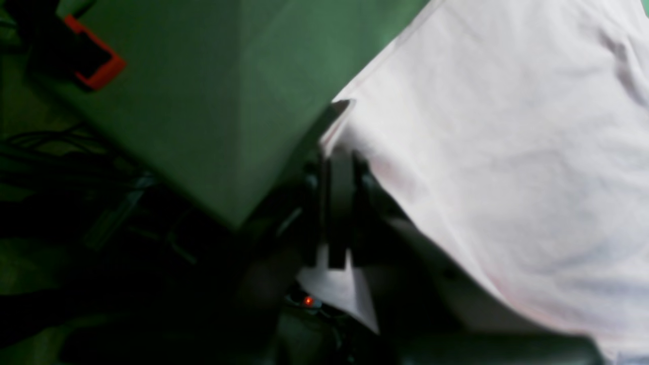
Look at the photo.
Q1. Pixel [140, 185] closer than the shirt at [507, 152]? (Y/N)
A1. N

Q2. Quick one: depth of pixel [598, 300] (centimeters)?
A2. about 20.8 cm

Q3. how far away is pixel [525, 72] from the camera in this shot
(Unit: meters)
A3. about 0.226 m

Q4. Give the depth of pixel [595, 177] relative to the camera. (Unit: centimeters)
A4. about 22.0 cm

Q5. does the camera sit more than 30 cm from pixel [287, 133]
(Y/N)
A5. N

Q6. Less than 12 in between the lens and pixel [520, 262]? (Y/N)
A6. Y

